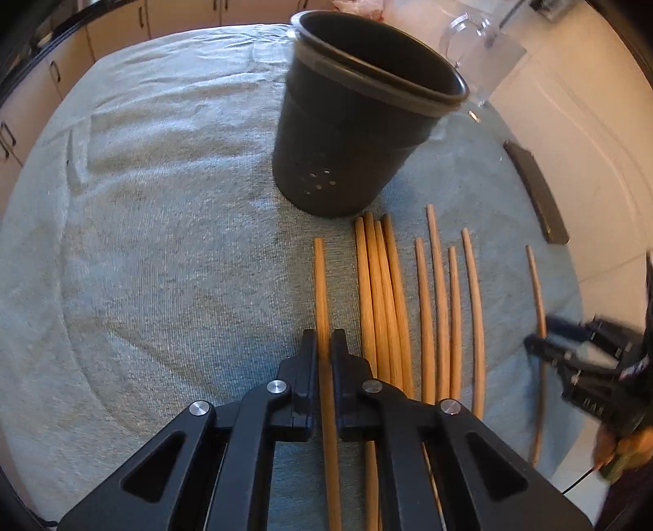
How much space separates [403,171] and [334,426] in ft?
0.616

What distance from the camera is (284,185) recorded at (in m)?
0.143

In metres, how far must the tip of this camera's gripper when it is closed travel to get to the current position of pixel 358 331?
0.021

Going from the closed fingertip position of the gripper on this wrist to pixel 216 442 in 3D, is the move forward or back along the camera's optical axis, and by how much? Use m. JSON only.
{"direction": "back", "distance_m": 0.074}

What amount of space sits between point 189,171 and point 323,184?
3.73 inches

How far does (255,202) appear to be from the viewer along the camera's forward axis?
147mm

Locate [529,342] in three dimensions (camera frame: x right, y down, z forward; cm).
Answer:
(18.4, 6.3, 16.3)

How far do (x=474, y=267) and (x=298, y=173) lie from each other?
5.75 inches

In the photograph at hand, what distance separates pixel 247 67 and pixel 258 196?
177mm

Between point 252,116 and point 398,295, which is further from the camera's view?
point 252,116

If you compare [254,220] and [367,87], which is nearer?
[367,87]

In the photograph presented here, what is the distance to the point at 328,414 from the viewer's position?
0.387 feet

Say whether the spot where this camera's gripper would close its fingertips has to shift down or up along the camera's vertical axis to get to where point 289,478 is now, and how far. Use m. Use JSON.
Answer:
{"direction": "down", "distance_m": 0.079}

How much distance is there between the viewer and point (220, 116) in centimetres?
16.1

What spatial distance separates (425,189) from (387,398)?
0.169 m

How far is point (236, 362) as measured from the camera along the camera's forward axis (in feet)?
0.388

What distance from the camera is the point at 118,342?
10.2 centimetres

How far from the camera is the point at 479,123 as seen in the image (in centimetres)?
26.5

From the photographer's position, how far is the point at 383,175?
0.399ft

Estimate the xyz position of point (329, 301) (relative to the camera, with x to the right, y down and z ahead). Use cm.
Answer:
(0.3, 1.6, 14.0)

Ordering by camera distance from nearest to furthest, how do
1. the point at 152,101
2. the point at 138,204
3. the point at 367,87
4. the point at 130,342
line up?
the point at 367,87 < the point at 130,342 < the point at 138,204 < the point at 152,101

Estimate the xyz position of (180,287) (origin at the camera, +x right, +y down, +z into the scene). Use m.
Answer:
(-0.079, 0.008, 0.121)

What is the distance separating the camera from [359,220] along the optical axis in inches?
6.14

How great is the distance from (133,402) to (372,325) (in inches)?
5.71

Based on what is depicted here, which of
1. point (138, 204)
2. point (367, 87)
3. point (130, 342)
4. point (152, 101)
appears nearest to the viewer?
point (367, 87)

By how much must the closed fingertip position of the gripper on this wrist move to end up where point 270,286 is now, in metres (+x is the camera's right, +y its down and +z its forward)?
(-0.029, -0.027, 0.004)

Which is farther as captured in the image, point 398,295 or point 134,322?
point 398,295
